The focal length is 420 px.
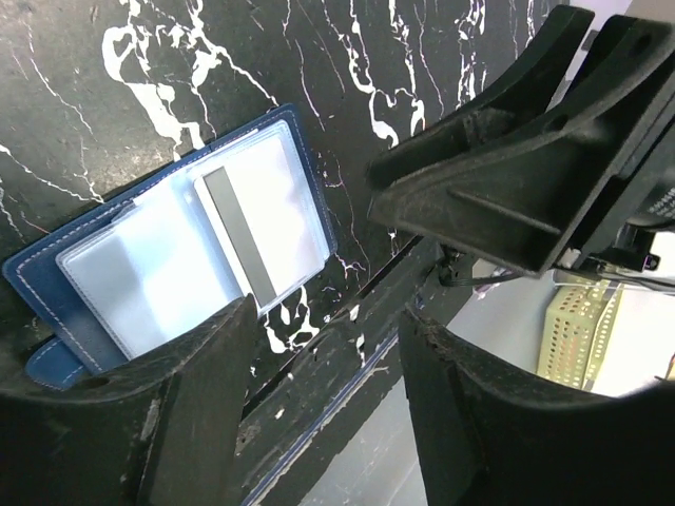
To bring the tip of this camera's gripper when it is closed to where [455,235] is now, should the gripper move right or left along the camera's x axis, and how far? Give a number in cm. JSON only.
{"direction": "right", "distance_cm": 5.9}

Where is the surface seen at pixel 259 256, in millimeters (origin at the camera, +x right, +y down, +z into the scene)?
(-39, 0, 232)

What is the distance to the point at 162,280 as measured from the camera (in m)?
0.192

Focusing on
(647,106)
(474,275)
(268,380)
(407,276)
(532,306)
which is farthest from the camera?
(532,306)

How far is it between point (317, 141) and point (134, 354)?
159mm

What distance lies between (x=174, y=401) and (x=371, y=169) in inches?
6.37

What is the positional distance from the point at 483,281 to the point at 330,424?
0.199 meters

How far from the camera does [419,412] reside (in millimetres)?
112

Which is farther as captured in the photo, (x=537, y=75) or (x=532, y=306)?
(x=532, y=306)

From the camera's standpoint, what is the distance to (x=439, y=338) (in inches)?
4.12

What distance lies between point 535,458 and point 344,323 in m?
0.273

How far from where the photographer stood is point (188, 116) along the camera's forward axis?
19.6cm

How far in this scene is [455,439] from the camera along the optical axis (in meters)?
0.081

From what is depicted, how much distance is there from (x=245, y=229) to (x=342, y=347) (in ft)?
0.499

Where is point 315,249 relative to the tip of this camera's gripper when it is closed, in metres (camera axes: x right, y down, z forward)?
(-0.007, -0.023, 0.114)

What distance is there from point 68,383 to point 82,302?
41 mm

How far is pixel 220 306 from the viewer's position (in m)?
0.221

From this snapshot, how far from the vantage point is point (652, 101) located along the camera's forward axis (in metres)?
0.139

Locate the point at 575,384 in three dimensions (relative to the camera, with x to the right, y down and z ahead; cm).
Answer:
(44.9, 23.5, 75.0)

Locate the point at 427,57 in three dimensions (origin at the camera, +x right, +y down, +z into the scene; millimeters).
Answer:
(76, -154, 318)

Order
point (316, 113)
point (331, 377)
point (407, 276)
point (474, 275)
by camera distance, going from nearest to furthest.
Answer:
1. point (316, 113)
2. point (331, 377)
3. point (407, 276)
4. point (474, 275)

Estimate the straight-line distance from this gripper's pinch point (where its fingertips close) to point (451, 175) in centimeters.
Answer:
7.8

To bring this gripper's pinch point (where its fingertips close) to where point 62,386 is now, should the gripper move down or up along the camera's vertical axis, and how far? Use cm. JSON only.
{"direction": "down", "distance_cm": 3.8}

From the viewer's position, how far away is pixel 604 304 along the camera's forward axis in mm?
699

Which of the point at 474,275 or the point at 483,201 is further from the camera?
the point at 474,275

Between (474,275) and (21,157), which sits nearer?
(21,157)

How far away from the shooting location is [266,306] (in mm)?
244
